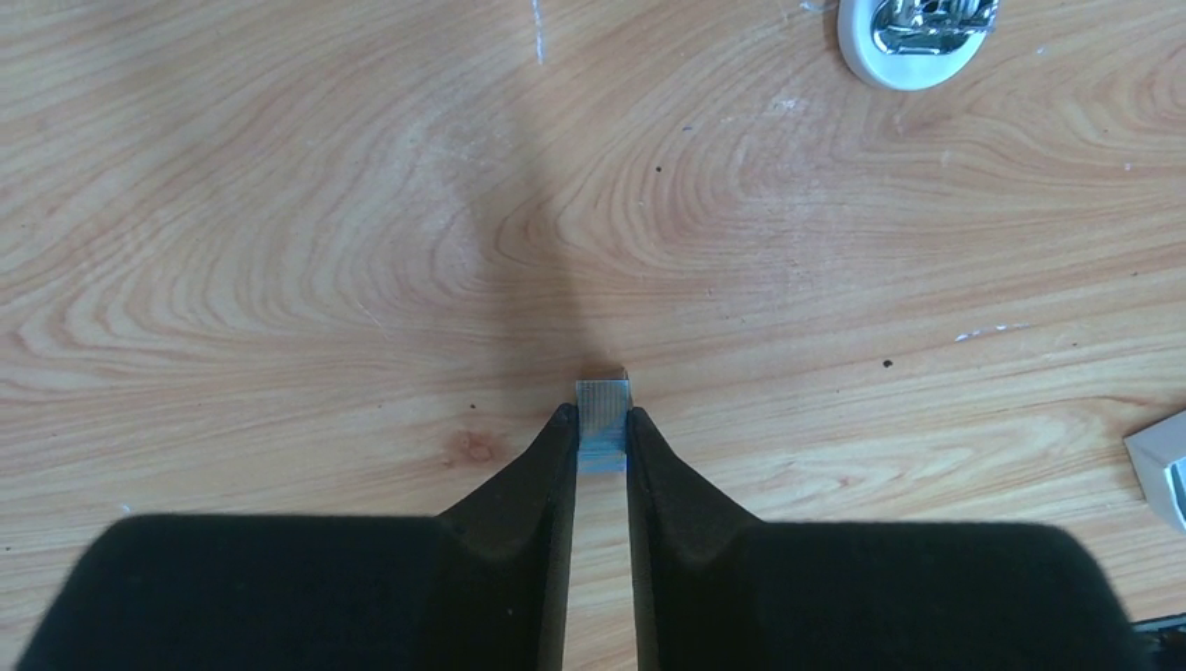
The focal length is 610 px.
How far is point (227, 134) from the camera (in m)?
0.12
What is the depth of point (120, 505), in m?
0.16
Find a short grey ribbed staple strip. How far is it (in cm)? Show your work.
Location: (603, 403)
Opposite edges: (604, 380), (604, 470)
Apparent span = 470 − 380 = 90 px
True span ≈ 2.4 cm
Depth = focal length × true span ÷ apparent span = 610 × 2.4 ÷ 90 = 16.3 cm
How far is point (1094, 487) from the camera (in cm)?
17.1
